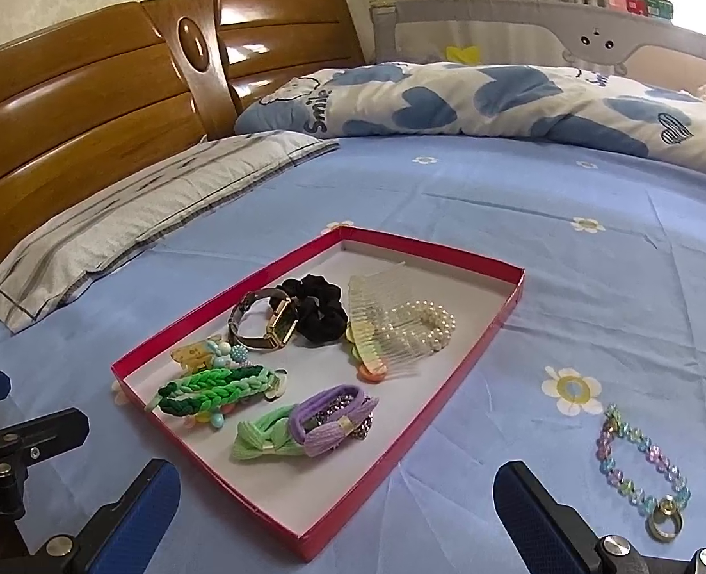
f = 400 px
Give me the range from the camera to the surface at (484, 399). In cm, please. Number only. 23.5
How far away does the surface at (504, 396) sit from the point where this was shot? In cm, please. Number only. 23.5
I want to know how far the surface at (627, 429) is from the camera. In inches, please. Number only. 7.6
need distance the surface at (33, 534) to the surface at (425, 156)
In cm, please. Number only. 78.7
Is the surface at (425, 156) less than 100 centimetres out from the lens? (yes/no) Yes
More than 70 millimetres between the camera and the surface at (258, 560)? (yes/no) Yes
